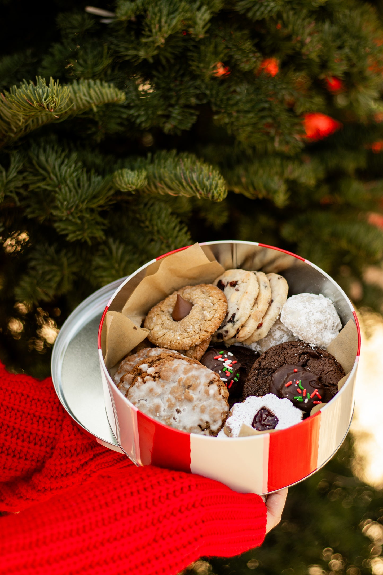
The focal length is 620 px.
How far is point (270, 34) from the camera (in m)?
0.546
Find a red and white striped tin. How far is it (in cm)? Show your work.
Position in the image: (243, 452)
Endpoints: (188, 470), (328, 277)
Span in pixels = √((328 − 188)² + (470 − 277)²) = 238 px
Physical span ≈ 17.4 cm
Depth = focal length × physical span ÷ span in pixels = 620 × 17.4 ÷ 238 = 45.3 cm
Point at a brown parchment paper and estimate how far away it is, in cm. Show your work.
Position in the image: (152, 295)
Endpoints: (102, 349), (210, 251)
Span in pixels = √((210 − 102)² + (349 − 251)²) = 146 px
Physical span ≈ 13.5 cm
Depth = focal length × physical span ÷ span in pixels = 620 × 13.5 ÷ 146 = 57.3 cm
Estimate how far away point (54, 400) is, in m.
0.549
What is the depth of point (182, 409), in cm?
49.4
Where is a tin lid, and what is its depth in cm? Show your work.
Position in the image: (83, 367)
Endpoints: (81, 302), (85, 429)
Span in pixels = √((85 − 81)² + (429 − 302)²) = 127 px
Physical span ≈ 11.6 cm
Depth = focal length × physical span ÷ span in pixels = 620 × 11.6 ÷ 127 = 56.6 cm
